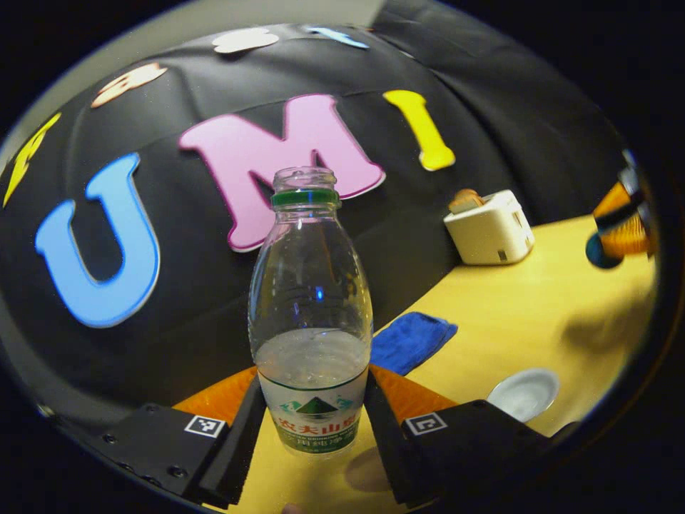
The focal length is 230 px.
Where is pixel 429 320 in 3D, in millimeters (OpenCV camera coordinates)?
(167, 132, 398)

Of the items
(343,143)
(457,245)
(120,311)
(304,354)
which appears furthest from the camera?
(457,245)

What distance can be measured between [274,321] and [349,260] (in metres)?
0.043

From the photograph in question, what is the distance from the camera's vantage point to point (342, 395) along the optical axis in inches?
3.60

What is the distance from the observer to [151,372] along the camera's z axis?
0.288m

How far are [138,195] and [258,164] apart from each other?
0.780 ft

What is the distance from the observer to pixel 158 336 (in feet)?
0.983

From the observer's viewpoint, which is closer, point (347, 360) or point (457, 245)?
point (347, 360)

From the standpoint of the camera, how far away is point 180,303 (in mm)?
319

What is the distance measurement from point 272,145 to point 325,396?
0.442m

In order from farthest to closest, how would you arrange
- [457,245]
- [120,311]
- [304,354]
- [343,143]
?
[457,245], [343,143], [120,311], [304,354]

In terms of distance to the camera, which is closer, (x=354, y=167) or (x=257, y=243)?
(x=257, y=243)

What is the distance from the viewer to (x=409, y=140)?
1.676 feet

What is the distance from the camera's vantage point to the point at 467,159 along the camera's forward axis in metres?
0.599

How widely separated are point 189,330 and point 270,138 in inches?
17.06

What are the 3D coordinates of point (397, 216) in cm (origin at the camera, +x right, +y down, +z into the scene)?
(12.6, -10.2, 50.5)

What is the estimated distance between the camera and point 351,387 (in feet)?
0.310

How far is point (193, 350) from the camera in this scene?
33.1 cm

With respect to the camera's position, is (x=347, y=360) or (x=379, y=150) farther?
(x=379, y=150)

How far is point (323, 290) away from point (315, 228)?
2.8cm

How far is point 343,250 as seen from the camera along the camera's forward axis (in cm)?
9.7

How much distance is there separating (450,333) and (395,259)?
22.4 centimetres

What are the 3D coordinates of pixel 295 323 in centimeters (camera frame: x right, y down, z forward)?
(-1.9, 3.0, 8.8)
